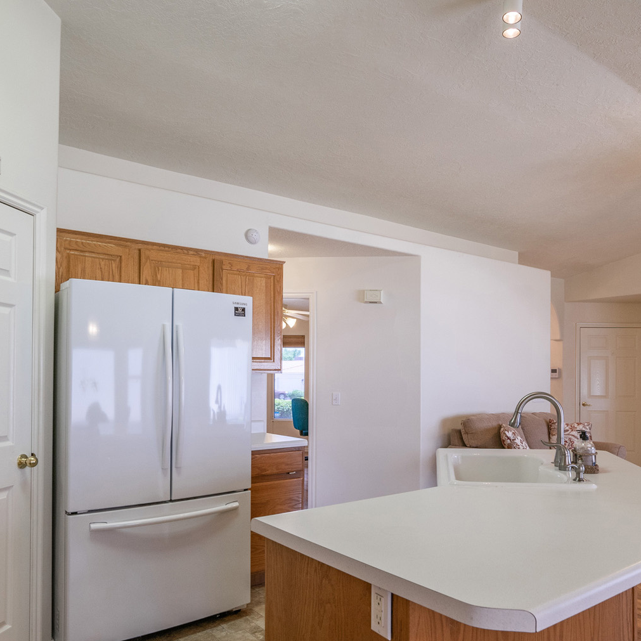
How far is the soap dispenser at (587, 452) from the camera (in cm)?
212.9
